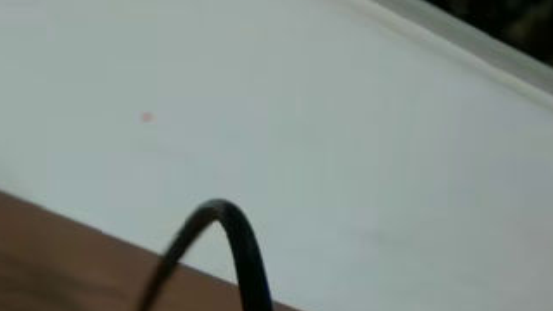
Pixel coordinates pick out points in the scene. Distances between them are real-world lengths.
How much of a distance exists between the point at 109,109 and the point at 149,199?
11.2cm

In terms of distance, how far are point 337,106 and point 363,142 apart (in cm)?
4.8

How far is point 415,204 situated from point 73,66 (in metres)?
0.38

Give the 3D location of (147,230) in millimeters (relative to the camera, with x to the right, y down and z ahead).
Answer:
(-149, 87, 643)

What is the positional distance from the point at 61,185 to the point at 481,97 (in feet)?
1.48

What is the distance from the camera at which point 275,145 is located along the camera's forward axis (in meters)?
0.58

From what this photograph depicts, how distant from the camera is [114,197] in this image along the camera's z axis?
2.047ft

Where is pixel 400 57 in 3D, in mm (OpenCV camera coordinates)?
(113, -89, 521)

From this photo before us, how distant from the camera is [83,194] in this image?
0.62m

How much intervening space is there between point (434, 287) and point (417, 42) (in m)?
0.30

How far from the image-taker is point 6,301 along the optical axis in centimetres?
52.7

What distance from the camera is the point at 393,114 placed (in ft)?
1.80

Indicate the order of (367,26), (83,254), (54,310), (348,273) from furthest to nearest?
(348,273)
(83,254)
(54,310)
(367,26)

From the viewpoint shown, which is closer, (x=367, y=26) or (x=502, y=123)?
(x=367, y=26)

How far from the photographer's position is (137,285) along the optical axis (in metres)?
0.61

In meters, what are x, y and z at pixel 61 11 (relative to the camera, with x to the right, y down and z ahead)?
(-0.199, -0.133, 0.524)

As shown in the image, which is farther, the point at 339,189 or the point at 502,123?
the point at 339,189

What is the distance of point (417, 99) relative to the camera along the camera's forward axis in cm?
54.0

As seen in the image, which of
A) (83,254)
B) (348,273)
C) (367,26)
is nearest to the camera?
(367,26)

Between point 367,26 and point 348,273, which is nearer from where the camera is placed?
point 367,26

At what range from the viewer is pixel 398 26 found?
0.51m

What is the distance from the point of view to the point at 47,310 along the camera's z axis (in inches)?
21.24

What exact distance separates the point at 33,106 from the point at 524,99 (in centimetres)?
48.3
